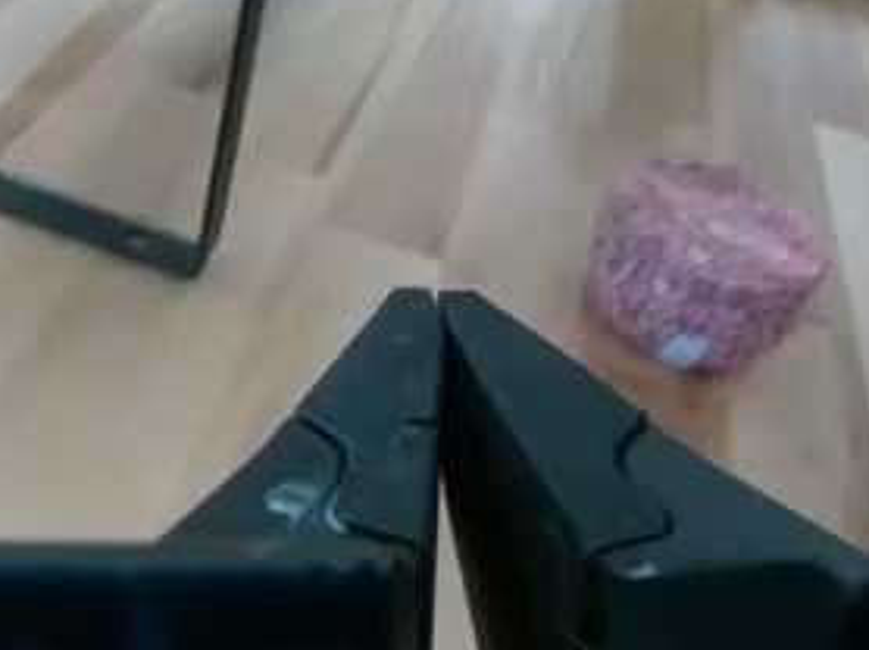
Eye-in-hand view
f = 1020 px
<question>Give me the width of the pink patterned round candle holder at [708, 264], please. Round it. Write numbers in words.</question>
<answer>six centimetres</answer>
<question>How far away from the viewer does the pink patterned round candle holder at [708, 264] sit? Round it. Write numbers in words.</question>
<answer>twenty-seven centimetres</answer>
